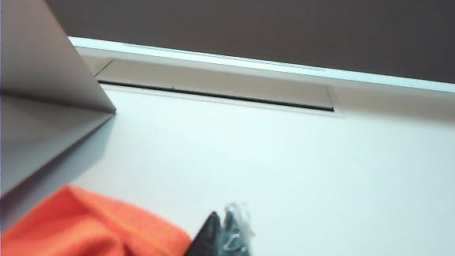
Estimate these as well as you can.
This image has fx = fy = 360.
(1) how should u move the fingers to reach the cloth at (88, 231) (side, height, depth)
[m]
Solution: 0.100 m left, 0.121 m down and 0.081 m forward to reach the cloth at (88, 231).
